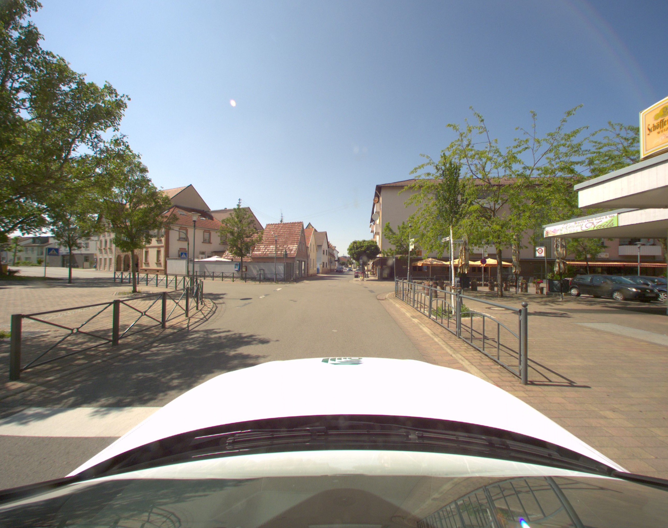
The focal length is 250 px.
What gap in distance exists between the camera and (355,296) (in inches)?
542

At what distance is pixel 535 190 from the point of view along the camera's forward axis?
461 inches

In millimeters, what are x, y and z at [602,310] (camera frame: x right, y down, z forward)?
(8682, 1561, 8221)

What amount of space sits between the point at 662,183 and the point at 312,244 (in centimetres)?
3815

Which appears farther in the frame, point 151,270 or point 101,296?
point 151,270

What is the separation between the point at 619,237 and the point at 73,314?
20.1 metres

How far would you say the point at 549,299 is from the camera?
11.2m

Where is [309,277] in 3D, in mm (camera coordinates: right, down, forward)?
(-4318, 2157, 36427)

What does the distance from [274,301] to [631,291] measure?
61.6 ft

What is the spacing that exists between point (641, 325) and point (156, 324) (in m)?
12.5

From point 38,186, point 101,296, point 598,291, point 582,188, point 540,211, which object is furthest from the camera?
point 598,291

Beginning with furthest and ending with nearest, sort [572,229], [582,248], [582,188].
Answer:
[582,248], [572,229], [582,188]

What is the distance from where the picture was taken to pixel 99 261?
1892 inches

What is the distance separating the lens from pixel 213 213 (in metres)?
45.2

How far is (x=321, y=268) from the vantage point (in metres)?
49.9

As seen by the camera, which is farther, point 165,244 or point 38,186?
point 165,244

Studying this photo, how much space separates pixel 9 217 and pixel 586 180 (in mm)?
12348

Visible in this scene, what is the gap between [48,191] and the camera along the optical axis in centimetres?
653

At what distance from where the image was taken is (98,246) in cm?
4798

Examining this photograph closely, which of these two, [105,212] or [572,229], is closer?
[572,229]

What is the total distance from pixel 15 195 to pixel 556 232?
15.4 meters

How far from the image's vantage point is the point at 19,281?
21056 millimetres

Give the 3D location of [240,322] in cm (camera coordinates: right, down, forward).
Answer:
(-298, 180, 758)
